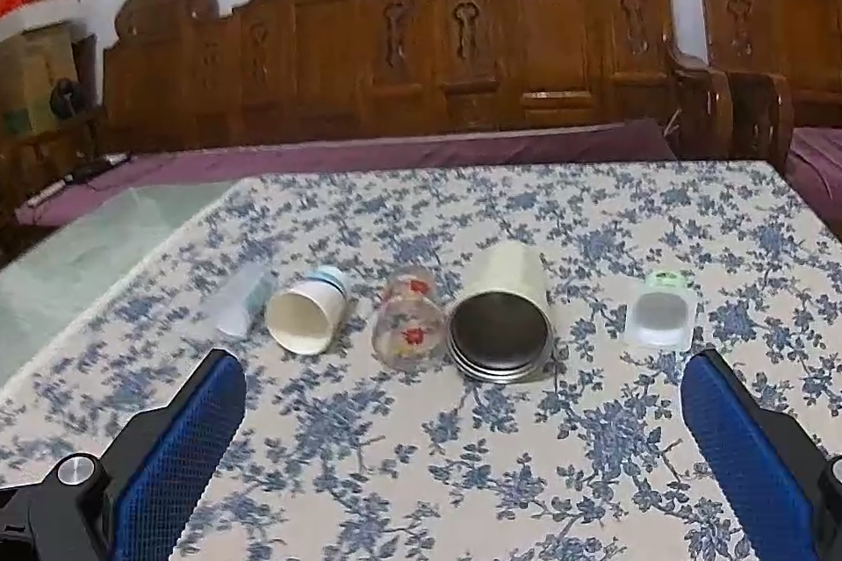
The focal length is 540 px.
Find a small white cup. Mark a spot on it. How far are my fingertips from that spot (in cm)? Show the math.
Where the fingertips would meet: at (467, 355), depth ~ 12.9 cm
Small white cup: at (302, 313), depth ~ 50.1 cm
Ahead = object depth - fingertip depth = 50.1 - 12.9 = 37.2 cm
Right of the fingertips ~ -15.7 cm
Down from the fingertips ~ 6.7 cm
Straight-line distance = sqrt(ahead**2 + right**2 + down**2) = sqrt(37.2**2 + (-15.7)**2 + 6.7**2) = 40.9 cm
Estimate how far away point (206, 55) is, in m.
1.73
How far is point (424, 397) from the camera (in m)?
0.44
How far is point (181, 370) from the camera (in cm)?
48.8
